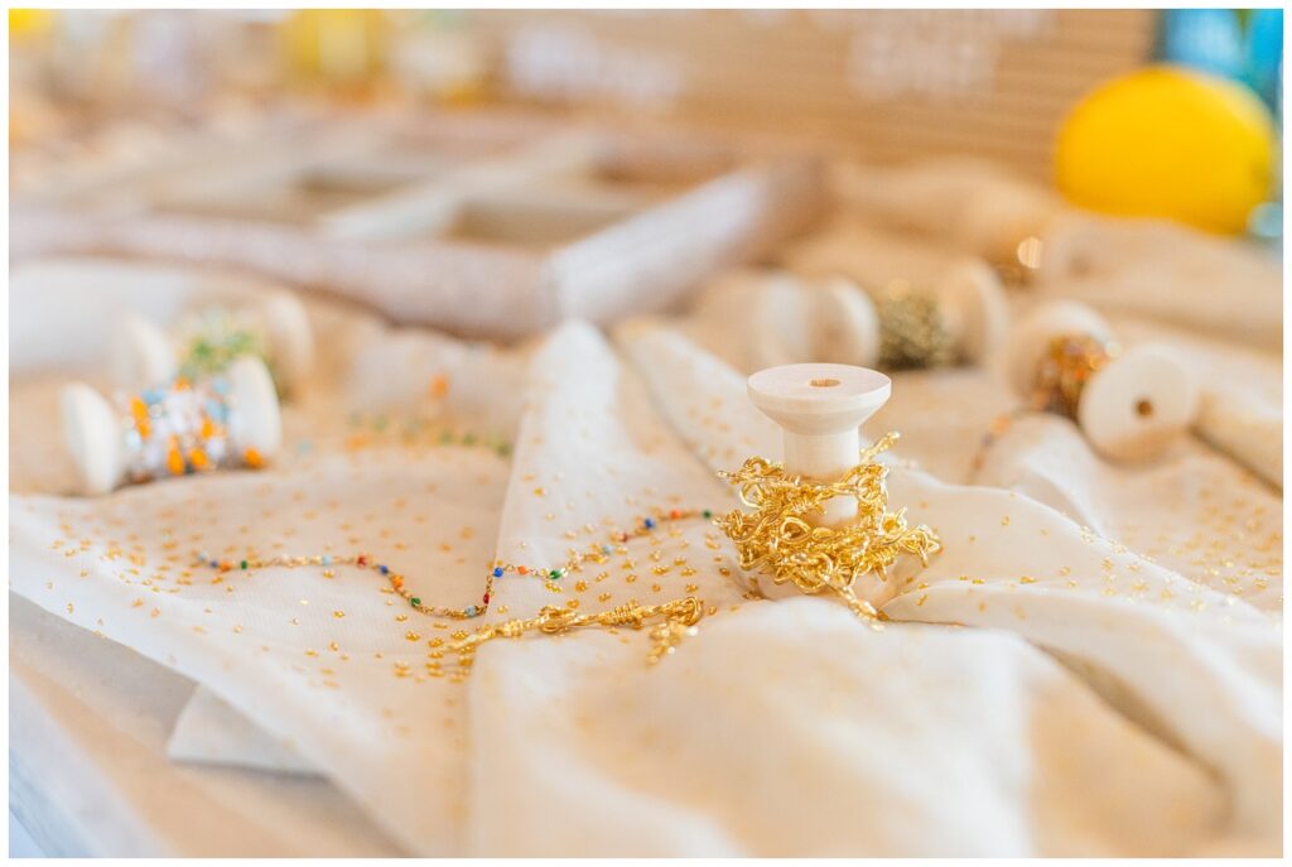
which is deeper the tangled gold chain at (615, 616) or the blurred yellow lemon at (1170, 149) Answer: The blurred yellow lemon
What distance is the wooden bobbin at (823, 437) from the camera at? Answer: About 48.1 centimetres
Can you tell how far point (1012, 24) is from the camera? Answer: About 93.4 centimetres
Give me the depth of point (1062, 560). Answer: About 48.5 centimetres
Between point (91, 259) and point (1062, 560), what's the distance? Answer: About 45.4 centimetres
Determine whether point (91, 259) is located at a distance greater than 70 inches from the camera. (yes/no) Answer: No
